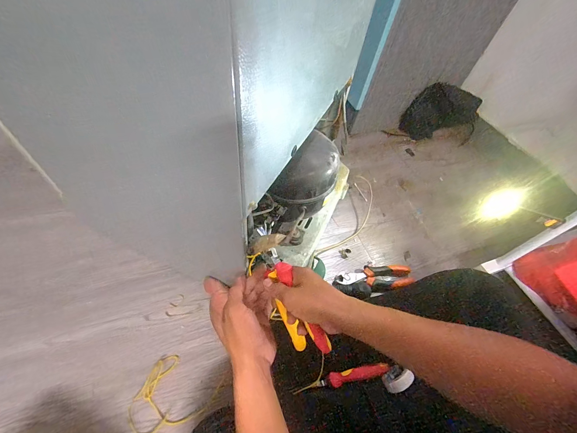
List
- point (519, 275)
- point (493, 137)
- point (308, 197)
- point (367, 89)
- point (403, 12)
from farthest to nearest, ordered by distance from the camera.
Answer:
point (493, 137) > point (367, 89) > point (403, 12) > point (519, 275) > point (308, 197)

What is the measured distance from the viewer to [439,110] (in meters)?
0.940

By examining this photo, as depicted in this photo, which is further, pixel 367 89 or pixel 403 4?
pixel 367 89

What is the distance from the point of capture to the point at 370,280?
59.7cm

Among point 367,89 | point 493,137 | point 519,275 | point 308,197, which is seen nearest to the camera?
point 308,197

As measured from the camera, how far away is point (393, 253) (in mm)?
679

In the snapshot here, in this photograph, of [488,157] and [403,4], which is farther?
[488,157]

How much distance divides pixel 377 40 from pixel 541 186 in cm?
71.0

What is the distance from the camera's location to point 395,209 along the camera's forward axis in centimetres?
75.7

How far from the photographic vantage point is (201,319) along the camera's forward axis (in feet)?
1.766

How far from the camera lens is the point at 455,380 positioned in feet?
1.003

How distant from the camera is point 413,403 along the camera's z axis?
1.306ft

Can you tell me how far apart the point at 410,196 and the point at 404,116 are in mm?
321

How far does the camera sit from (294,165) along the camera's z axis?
1.568 ft

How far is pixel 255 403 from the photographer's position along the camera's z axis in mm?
307

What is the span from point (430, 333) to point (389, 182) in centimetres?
58.5

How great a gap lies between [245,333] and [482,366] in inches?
10.72

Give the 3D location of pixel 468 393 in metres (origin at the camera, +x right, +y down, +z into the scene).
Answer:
(0.204, 0.201, 0.301)

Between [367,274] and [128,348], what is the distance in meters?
0.516

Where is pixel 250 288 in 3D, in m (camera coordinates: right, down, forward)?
(-0.058, 0.111, 0.409)

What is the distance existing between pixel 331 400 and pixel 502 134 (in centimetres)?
100.9

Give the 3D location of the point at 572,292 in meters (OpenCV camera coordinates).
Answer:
(0.556, 0.149, 0.520)

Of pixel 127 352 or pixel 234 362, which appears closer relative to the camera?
pixel 234 362
